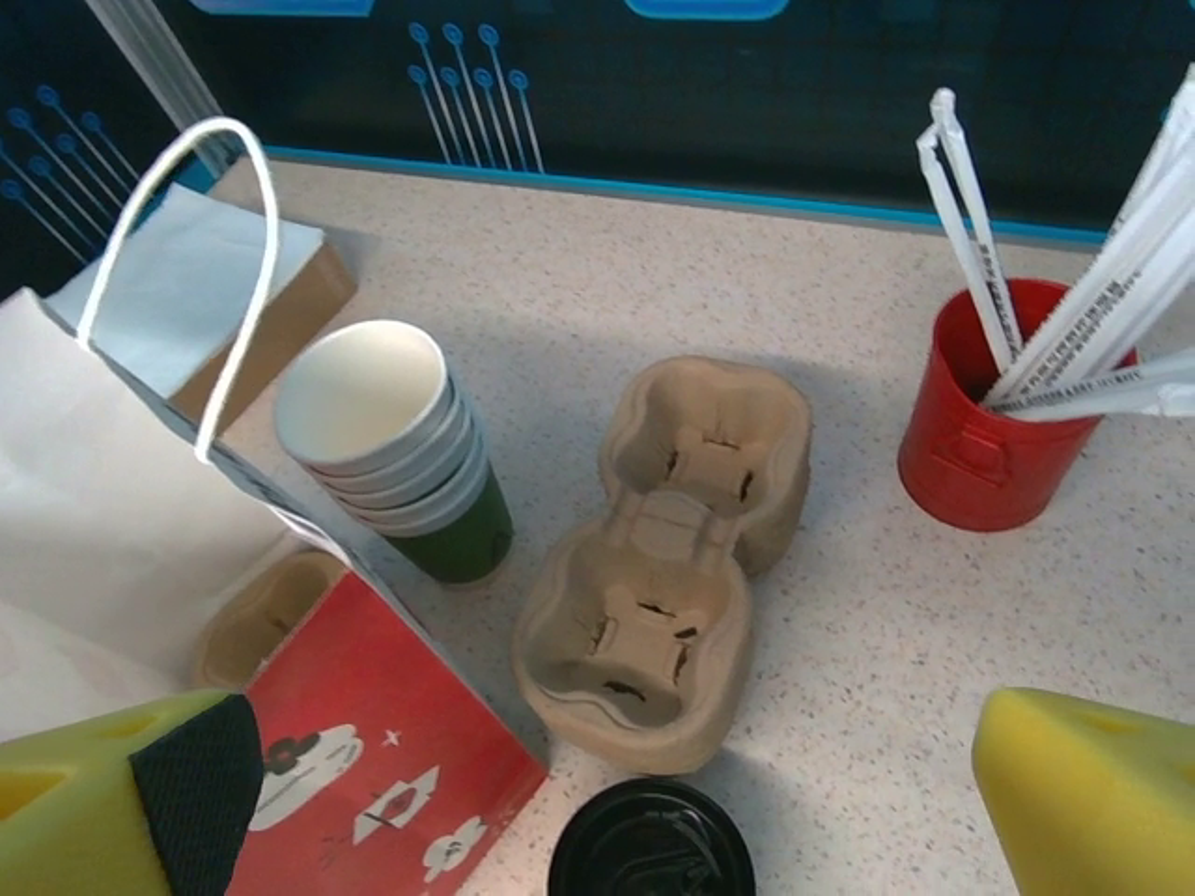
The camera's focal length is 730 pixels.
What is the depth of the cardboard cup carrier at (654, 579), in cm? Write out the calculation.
Real size ~ 21.7 cm
Opposite edges: (597, 755), (726, 361)
Size in the image = sqrt((726 - 597)**2 + (755 - 361)**2) = 415 px
Depth = focal length * real size / size in the image = 730 * 21.7 / 415 = 38.2 cm
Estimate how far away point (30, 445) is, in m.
0.307
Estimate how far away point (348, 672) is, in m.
0.212
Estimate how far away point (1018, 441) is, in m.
0.355
